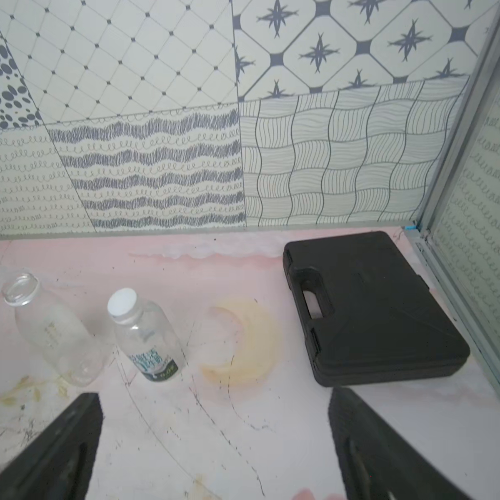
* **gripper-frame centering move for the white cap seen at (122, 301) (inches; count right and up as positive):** (-4.4, -4.9)
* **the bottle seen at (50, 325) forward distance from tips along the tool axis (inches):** 8.6
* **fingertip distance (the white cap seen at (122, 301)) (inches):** 10.8
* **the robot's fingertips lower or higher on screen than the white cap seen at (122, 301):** lower
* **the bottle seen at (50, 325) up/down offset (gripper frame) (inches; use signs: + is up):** -6.4
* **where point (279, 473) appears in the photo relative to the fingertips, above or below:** below
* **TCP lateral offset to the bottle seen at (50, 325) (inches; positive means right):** -8.4
